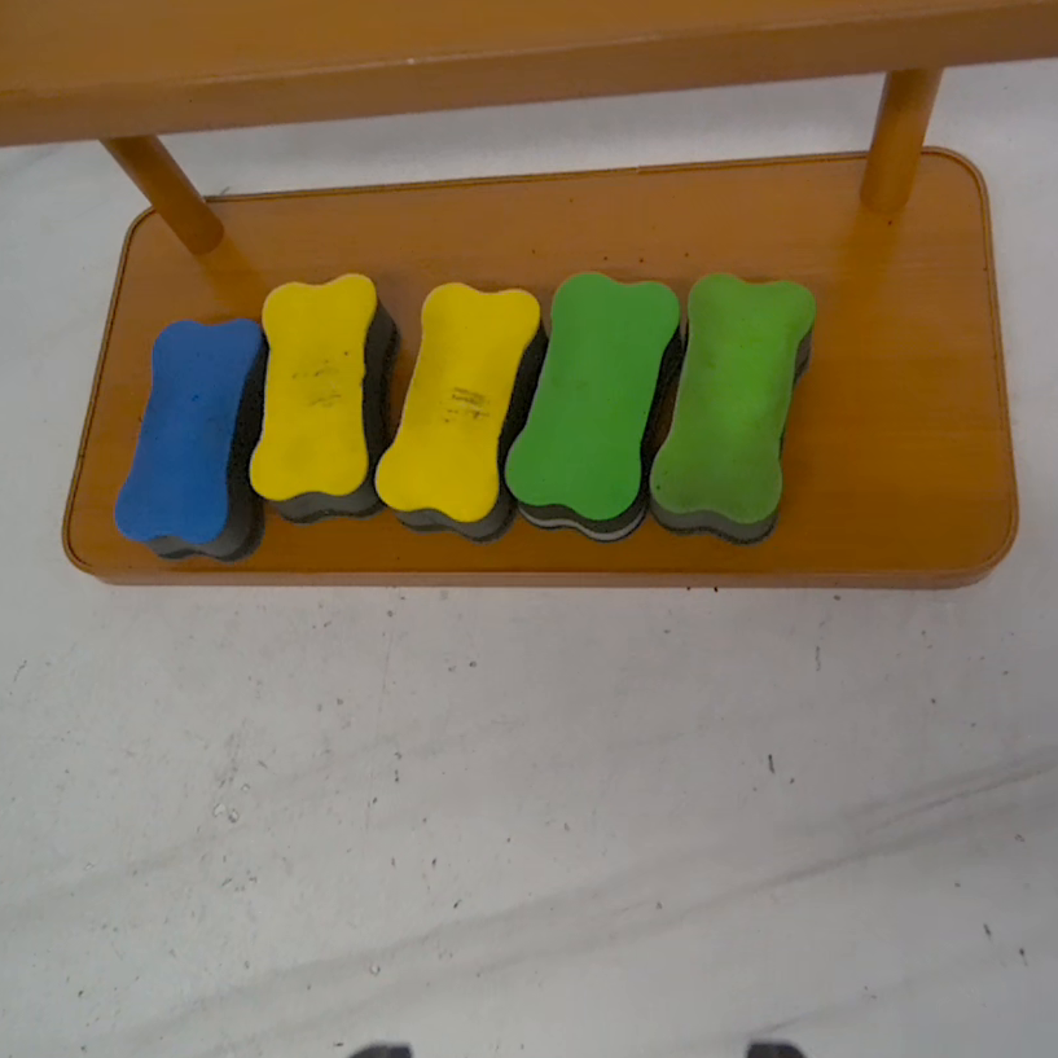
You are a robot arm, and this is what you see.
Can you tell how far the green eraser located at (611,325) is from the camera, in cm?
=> Looks like 26 cm.
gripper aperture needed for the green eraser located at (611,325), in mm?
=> Around 34 mm across.
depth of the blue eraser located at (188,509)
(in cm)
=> Maybe 26 cm.
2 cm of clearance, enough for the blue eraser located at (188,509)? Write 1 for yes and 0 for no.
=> 0
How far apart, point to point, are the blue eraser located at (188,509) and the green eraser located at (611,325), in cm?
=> Estimated: 14 cm.
